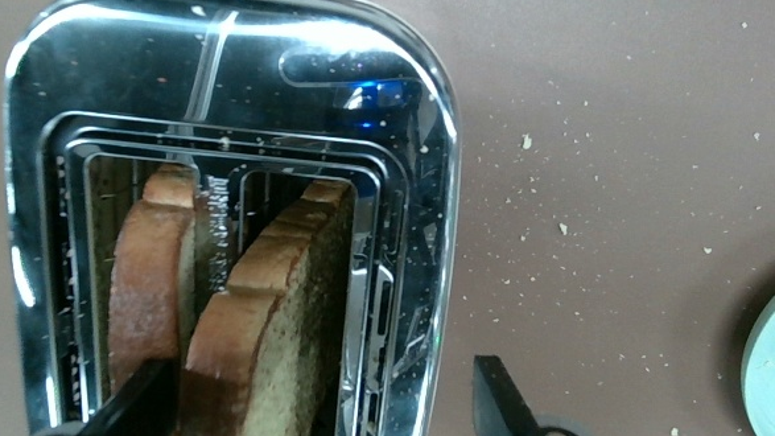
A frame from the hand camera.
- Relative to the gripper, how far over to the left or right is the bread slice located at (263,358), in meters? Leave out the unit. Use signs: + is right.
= -0.016
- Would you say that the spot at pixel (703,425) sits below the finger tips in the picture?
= yes
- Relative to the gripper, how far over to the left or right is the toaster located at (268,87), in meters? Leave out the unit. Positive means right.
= -0.016
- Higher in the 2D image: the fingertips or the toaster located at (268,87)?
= the toaster located at (268,87)
